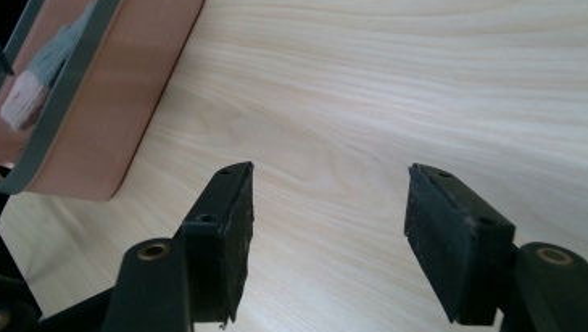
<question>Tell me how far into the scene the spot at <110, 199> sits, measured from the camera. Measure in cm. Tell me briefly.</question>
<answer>From where the picture was taken, the spot at <110, 199> is about 35.2 cm away.</answer>
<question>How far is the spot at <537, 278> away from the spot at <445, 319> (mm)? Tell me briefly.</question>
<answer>Going straight from the spot at <537, 278> to the spot at <445, 319> covers 118 mm.</answer>
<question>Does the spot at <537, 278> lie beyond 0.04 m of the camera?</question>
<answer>yes</answer>
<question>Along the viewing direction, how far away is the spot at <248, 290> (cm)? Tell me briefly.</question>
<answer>In this image, the depth of the spot at <248, 290> is roughly 22.8 cm.</answer>
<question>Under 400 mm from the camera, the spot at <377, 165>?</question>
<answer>yes</answer>
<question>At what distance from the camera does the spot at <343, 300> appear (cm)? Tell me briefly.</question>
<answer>From the viewpoint of this photo, the spot at <343, 300> is 19.1 cm away.</answer>
